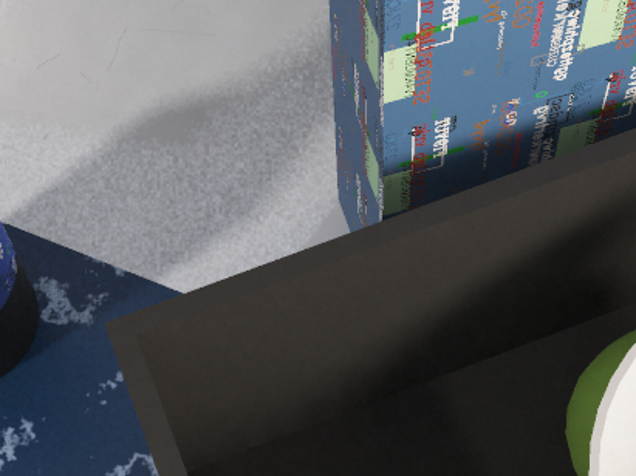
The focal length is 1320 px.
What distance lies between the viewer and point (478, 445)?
49.0 cm

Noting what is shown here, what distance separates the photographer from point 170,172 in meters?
0.56

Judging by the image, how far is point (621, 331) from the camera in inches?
20.15

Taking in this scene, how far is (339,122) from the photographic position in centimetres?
49.2

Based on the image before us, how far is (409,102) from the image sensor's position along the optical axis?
1.320 ft

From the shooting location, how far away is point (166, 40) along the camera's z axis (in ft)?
1.96

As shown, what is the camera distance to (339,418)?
1.633 ft

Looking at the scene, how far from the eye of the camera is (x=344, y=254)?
0.40 metres

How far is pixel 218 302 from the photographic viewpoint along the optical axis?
0.39 m
